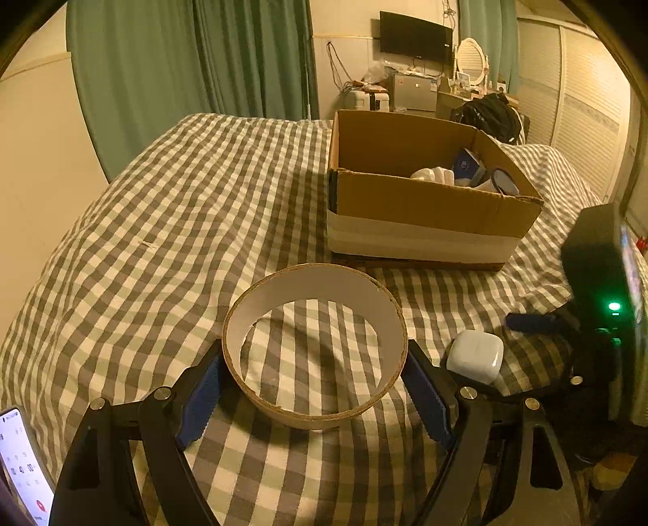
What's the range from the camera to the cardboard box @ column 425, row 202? 176 millimetres.
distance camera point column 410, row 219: 192 millimetres.
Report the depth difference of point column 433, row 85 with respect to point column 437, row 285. 1135 millimetres.
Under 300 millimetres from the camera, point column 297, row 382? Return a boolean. True
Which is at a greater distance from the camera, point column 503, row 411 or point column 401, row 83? Point column 401, row 83.
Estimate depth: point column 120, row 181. 190 millimetres.
